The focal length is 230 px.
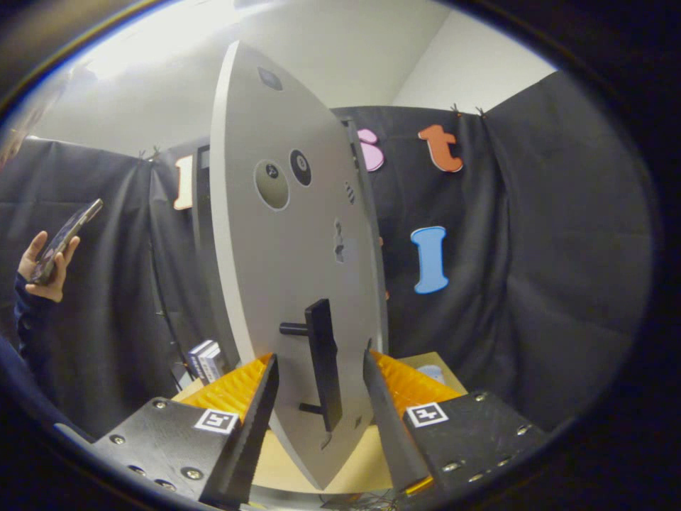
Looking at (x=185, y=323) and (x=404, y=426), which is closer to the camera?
(x=404, y=426)

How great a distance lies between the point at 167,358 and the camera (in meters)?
0.90

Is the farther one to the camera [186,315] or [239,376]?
[186,315]

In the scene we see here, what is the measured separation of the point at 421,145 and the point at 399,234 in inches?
19.95

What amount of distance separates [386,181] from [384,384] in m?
0.97

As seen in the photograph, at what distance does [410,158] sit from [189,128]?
51.71 inches

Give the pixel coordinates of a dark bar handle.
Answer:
(323, 361)

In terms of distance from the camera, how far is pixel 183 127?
3.320 feet

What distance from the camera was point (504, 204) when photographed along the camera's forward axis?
3.010 feet

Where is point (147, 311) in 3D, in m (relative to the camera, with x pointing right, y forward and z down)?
(-1.000, 0.868, 0.326)

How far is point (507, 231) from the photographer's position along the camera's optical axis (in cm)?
92.9

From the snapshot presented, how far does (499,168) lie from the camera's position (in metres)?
0.90

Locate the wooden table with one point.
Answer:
(420, 361)

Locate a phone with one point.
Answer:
(66, 235)

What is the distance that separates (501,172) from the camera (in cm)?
89.7

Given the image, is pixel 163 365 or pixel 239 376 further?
pixel 163 365

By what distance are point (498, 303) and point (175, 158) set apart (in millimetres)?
1894

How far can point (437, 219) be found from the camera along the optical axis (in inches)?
37.80

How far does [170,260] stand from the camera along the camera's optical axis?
90.1 centimetres

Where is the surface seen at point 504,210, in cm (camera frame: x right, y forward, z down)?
(81.2, 92.1, -26.1)
